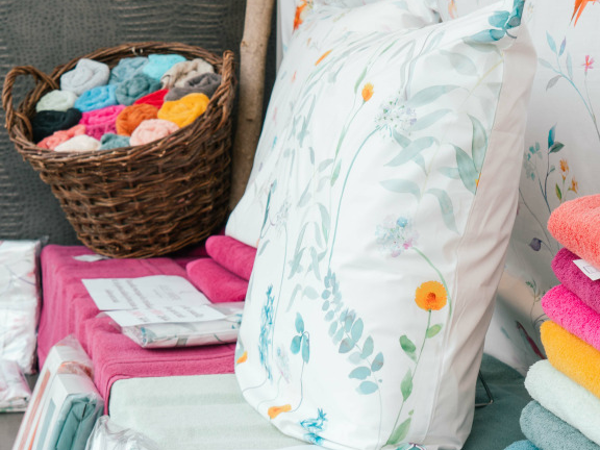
- Give the depth of the pillow with floral print located at (x=382, y=227) relative to the camera. [cm] Tell me briefly.
- It's about 122 centimetres away.
- What is the distance between the camera and the magenta towel located at (x=216, y=281) in cm? Tell me briefly.
- Its depth is about 184 centimetres.
- the gray rolled towel located at (x=197, y=86) vs the clear plastic packaging located at (x=41, y=396), which is further away
Tell me briefly.
- The gray rolled towel is more distant.
